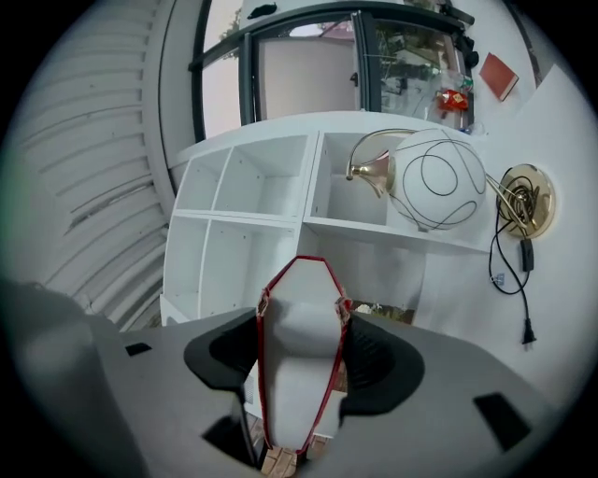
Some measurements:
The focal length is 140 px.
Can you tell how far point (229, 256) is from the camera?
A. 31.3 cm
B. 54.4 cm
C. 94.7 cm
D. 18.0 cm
B.
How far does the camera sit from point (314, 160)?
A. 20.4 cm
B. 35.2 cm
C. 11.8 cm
B.
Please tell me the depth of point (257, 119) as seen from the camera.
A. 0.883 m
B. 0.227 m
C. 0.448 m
A.
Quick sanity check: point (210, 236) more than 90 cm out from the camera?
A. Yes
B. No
B.
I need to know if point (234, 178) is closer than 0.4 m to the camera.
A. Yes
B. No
B.
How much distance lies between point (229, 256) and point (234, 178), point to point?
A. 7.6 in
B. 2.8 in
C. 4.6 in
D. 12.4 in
D.
